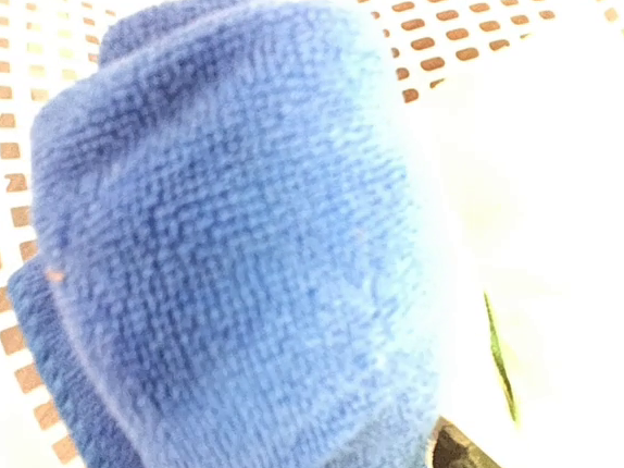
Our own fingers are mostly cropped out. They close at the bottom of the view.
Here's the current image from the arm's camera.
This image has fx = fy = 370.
Prompt: To aim at the blue towel near column 237, row 307, where should the TCP go, across and up or down?
[1] left by 0.5 inches, up by 2.2 inches [2] left by 0.5 inches, down by 2.2 inches
Response: [1]

